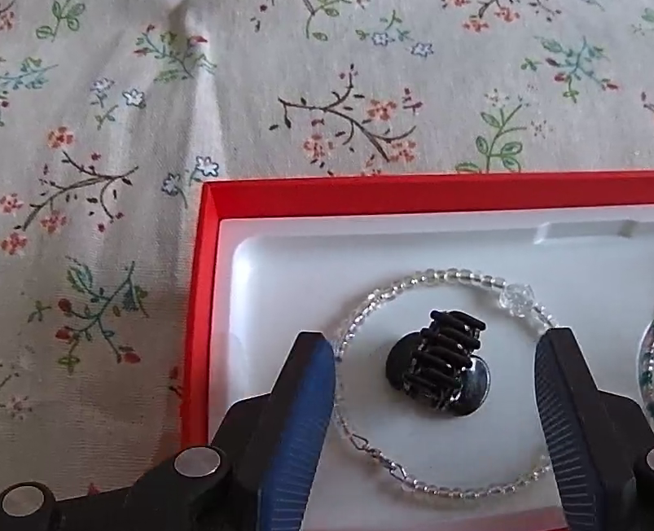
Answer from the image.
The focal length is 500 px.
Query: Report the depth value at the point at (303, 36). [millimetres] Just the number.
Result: 245
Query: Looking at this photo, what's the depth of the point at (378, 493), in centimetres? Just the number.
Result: 13.2
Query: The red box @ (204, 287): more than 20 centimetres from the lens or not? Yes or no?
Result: no
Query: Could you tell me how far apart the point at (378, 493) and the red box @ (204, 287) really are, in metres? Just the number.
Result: 0.063
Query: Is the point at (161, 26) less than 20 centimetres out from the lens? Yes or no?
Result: no
